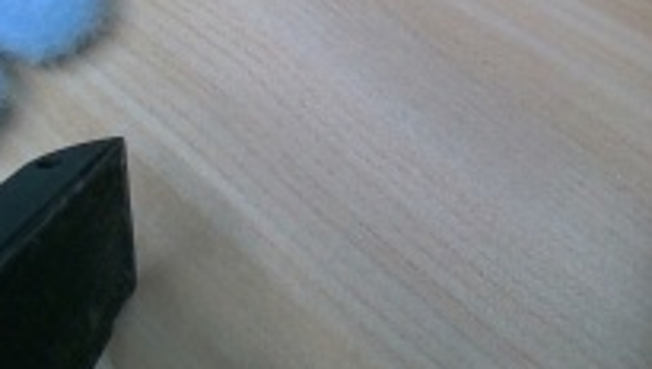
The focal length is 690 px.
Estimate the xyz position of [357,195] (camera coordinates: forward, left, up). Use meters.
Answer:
(0.107, -0.005, -0.002)

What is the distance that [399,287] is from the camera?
3.98 inches

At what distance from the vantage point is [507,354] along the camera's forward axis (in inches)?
3.80

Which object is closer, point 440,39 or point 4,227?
point 4,227

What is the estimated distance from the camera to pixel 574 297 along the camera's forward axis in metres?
0.099

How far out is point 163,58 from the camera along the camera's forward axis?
4.67 inches

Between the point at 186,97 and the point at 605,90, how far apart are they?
0.229ft

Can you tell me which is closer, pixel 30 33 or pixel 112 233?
pixel 112 233

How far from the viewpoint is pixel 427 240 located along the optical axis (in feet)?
0.339

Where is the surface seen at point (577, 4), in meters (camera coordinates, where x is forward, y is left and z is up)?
(0.118, -0.045, 0.032)

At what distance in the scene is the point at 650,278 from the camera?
3.90 inches

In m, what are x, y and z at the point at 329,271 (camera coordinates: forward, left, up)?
(0.103, -0.001, -0.013)

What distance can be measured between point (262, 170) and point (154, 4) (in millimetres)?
39

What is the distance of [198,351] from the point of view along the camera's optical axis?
0.099 m

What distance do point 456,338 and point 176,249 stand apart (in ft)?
0.140

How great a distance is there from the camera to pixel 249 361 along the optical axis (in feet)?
0.323

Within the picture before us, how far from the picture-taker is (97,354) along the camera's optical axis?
0.083m

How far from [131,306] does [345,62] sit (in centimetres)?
5.1

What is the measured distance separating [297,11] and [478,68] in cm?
3.3

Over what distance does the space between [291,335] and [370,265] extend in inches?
0.59

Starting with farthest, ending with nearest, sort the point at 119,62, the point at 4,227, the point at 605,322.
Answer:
the point at 119,62 → the point at 605,322 → the point at 4,227

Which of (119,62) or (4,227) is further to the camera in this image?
(119,62)

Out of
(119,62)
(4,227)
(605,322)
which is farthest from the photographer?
(119,62)
